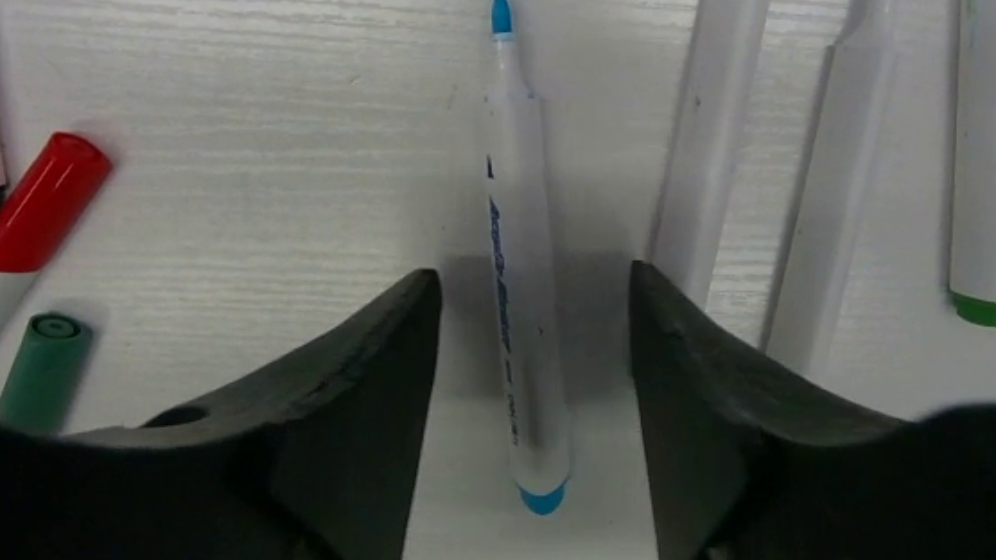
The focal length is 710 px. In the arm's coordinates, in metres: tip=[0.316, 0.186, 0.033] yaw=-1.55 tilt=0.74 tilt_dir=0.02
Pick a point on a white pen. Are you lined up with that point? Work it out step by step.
White pen: at (512, 121)
Spot straight below the gripper: (533, 284)
Offset right in the picture ≈ -0.003 m
Offset up in the picture ≈ 0.034 m
Picture right, in the arm's axes = (cos(yaw), sin(yaw)) = (cos(-1.55), sin(-1.55)) = (0.021, -1.000)
Picture up, in the arm's axes = (-sin(yaw), cos(yaw)) = (1.000, 0.021)
Move = offset right × picture right + offset up × picture up = -0.003 × (0.021, -1.000) + 0.034 × (1.000, 0.021) = (0.034, 0.004) m
New position = tip + move = (0.316, 0.186) + (0.034, 0.004) = (0.350, 0.190) m
Length of the move = √(0.034² + 0.004²) = 0.034 m
Lined up (within 0.02 m)? 0.034 ≥ 0.02, so no
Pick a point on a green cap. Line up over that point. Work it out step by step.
Green cap: at (42, 385)
Spot straight below the gripper: (533, 284)
Offset right in the picture ≈ -0.106 m
Offset up in the picture ≈ -0.021 m
Picture right, in the arm's axes = (cos(yaw), sin(yaw)) = (cos(-1.55), sin(-1.55)) = (0.021, -1.000)
Picture up, in the arm's axes = (-sin(yaw), cos(yaw)) = (1.000, 0.021)
Move = offset right × picture right + offset up × picture up = -0.106 × (0.021, -1.000) + (-0.021) × (1.000, 0.021) = (-0.023, 0.106) m
New position = tip + move = (0.316, 0.186) + (-0.023, 0.106) = (0.293, 0.292) m
Length of the move = √((-0.023)² + 0.106²) = 0.108 m
Lined up before moving (within 0.02 m)? 0.108 ≥ 0.02, so no
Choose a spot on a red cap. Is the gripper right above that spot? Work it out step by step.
Red cap: at (70, 169)
Spot straight below the gripper: (533, 284)
Offset right in the picture ≈ -0.093 m
Offset up in the picture ≈ 0.026 m
Picture right, in the arm's axes = (cos(yaw), sin(yaw)) = (cos(-1.55), sin(-1.55)) = (0.021, -1.000)
Picture up, in the arm's axes = (-sin(yaw), cos(yaw)) = (1.000, 0.021)
Move = offset right × picture right + offset up × picture up = -0.093 × (0.021, -1.000) + 0.026 × (1.000, 0.021) = (0.024, 0.094) m
New position = tip + move = (0.316, 0.186) + (0.024, 0.094) = (0.340, 0.280) m
Length of the move = √(0.024² + 0.094²) = 0.097 m
Lined up (within 0.02 m)? 0.097 ≥ 0.02, so no
